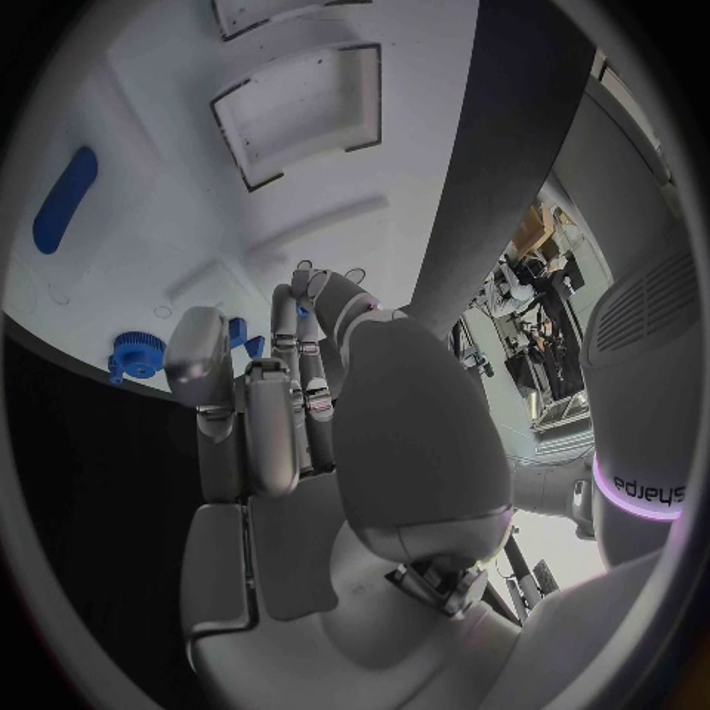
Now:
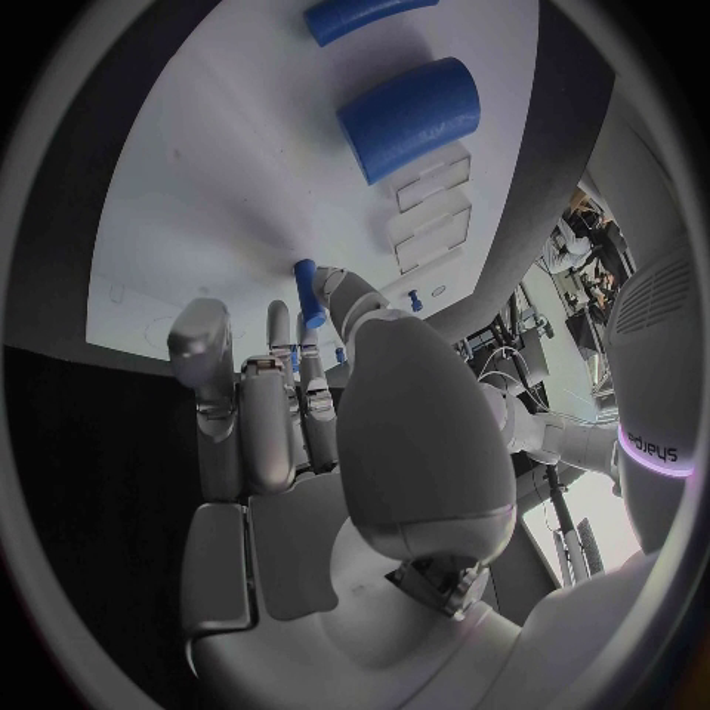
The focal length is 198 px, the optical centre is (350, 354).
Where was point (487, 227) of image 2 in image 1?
[429, 172]
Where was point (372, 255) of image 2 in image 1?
[209, 163]
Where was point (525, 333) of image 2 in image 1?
[467, 371]
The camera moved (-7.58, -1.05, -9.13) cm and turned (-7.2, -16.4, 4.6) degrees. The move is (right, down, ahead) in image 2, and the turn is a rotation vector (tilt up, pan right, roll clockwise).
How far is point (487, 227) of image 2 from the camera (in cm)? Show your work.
In image 1: (429, 172)
Lens distortion: too large to triangulate
Estimated depth ~ 17.2 cm
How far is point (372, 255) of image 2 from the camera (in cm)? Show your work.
In image 1: (209, 163)
Lens distortion: too large to triangulate
Estimated depth ~ 16.7 cm
